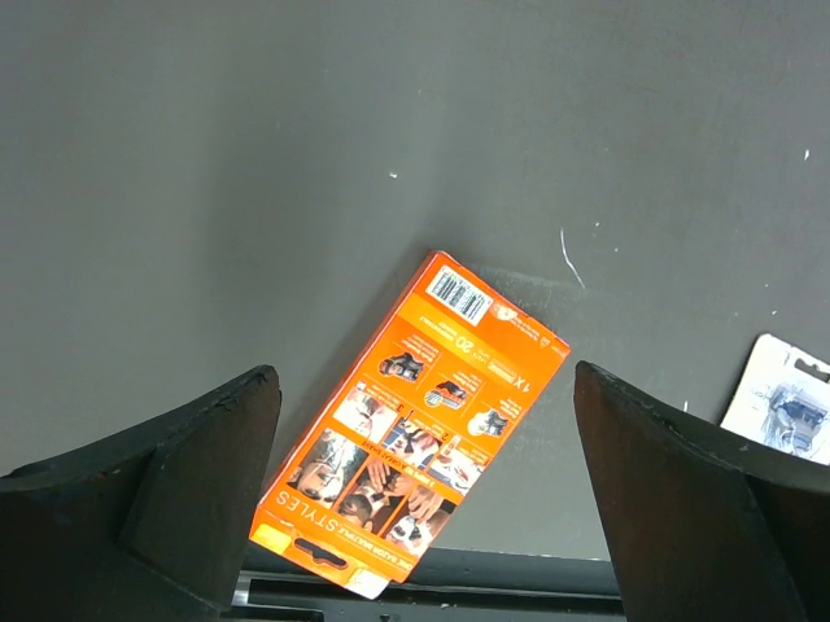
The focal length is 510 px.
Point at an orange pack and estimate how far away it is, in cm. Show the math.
Position in the image: (457, 363)
Edge pixels: (310, 569), (503, 298)
Span in the image = √((503 − 310)² + (569 − 298)²) = 333 px
Physical span ≈ 19.9 cm
Depth = focal length × physical span ÷ span in the image = 510 × 19.9 ÷ 333 = 30.5 cm
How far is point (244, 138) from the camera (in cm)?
27.3
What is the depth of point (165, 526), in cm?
8.5
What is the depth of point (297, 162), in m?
0.280
